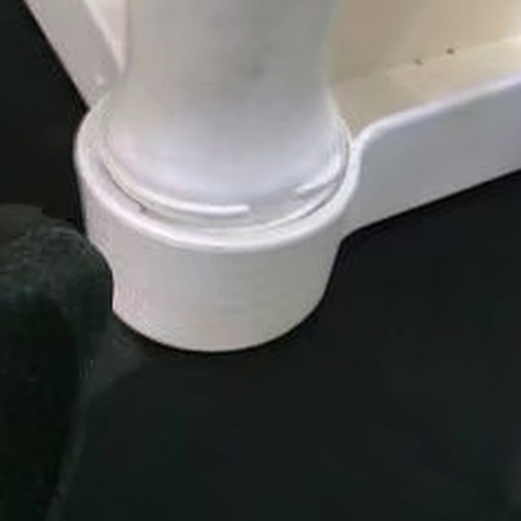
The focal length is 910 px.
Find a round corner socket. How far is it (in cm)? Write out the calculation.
Location: (195, 285)
Edges: (86, 217), (333, 267)
Span in the image = √((333 − 86)² + (267 − 217)²) = 252 px
Real span ≈ 5.3 cm
Distance from the camera = focal length × real span / span in the image = 910 × 5.3 / 252 = 19.1 cm
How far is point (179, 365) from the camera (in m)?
0.19
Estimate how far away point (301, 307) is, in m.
0.20
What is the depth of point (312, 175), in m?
0.18
